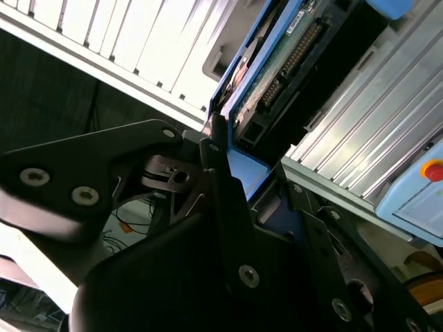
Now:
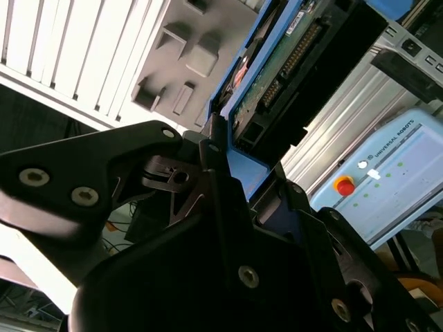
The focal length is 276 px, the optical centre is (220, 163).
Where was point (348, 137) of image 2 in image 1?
[436, 117]
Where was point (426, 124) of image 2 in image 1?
out of view
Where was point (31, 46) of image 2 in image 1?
[92, 11]
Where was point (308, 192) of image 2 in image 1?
[382, 181]
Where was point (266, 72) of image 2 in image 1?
moved
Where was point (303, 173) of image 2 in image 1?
[380, 159]
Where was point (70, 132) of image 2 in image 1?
[88, 128]
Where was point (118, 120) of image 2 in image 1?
[181, 98]
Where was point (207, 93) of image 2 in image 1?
hidden
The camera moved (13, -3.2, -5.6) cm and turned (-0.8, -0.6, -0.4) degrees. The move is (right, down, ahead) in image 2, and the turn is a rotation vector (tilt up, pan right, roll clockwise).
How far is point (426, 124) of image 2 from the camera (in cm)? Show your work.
In image 1: out of view, so can't triangulate
Estimated depth ≈ 44.0 cm
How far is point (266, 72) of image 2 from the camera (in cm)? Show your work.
In image 1: it moved, so can't triangulate
Estimated depth ≈ 13.5 cm
